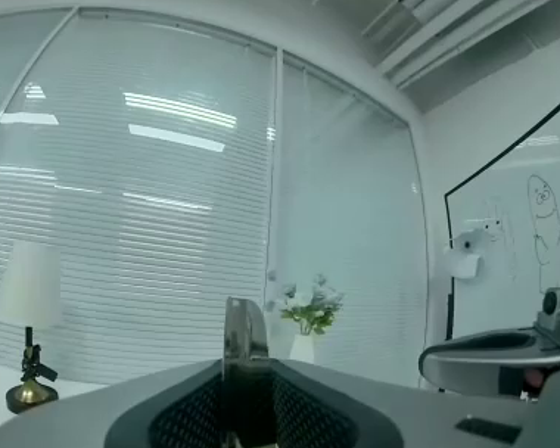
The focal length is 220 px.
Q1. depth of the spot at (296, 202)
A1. 91.6 cm or so.

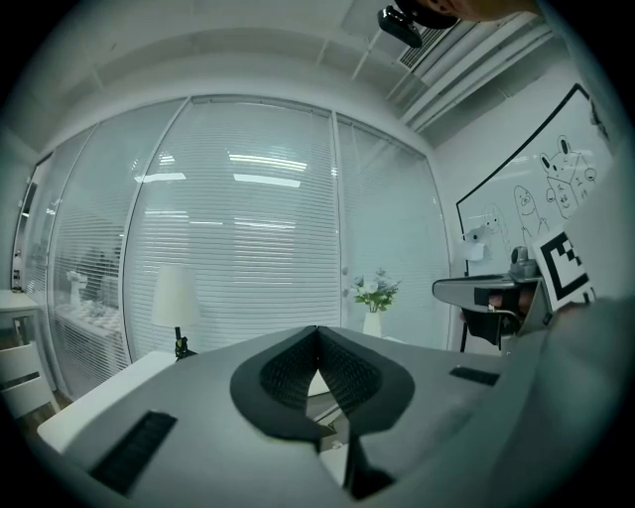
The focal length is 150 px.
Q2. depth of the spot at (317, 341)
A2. 10.3 cm or so.

